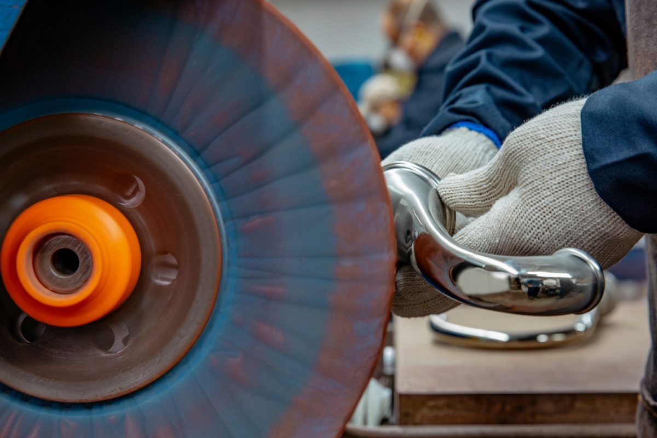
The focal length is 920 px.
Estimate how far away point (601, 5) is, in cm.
76.5
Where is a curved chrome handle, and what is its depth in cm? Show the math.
Location: (478, 268)
Edges: (393, 211), (588, 309)
Size in pixels = sqrt((588 - 393)**2 + (309 - 211)**2) = 218 px
True size ~ 12.9 cm
Distance = focal length * true size / size in pixels = 920 * 12.9 / 218 = 54.4 cm
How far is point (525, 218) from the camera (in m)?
0.594
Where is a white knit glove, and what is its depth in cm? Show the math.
Location: (539, 196)
Edges: (442, 180), (639, 233)
Size in pixels = sqrt((639 - 442)**2 + (233 - 180)**2) = 204 px
True size ~ 13.2 cm
Distance = focal length * true size / size in pixels = 920 * 13.2 / 204 = 59.5 cm
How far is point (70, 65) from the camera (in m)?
0.532
